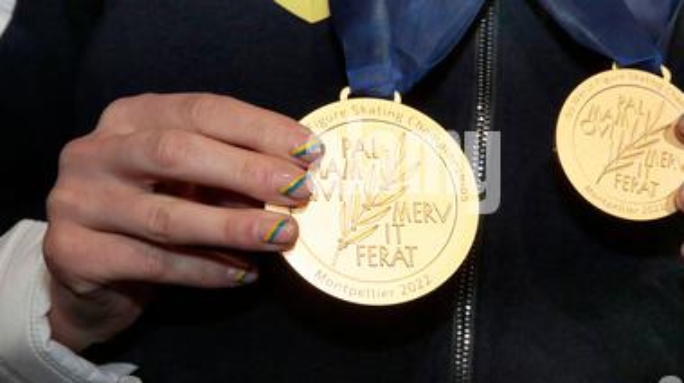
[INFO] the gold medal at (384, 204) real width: 83 mm.
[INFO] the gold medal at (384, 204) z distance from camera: 458 mm.
